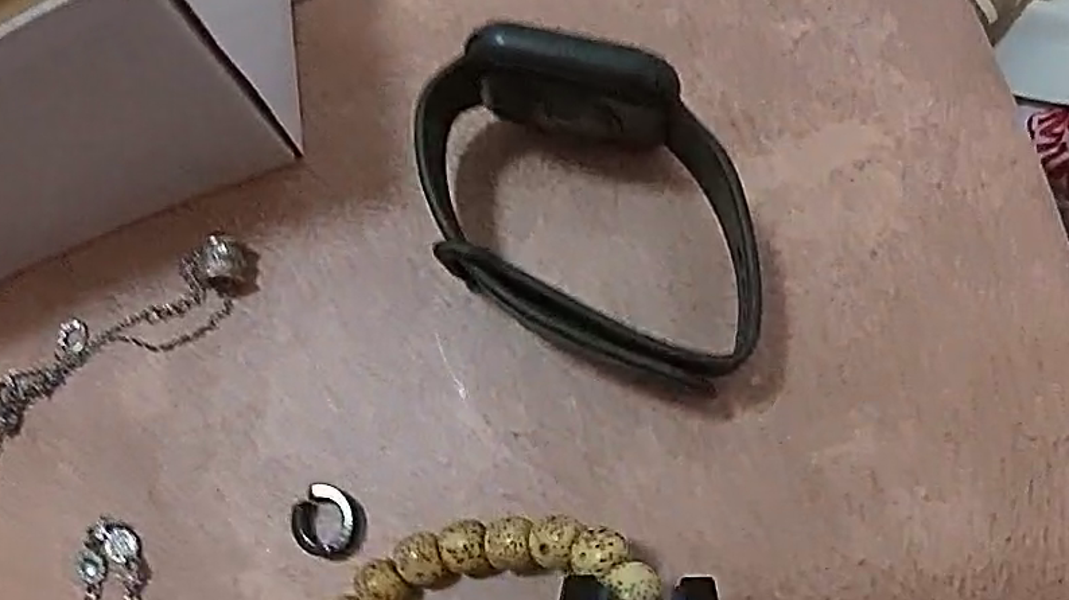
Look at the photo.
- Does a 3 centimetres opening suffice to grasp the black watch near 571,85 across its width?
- No
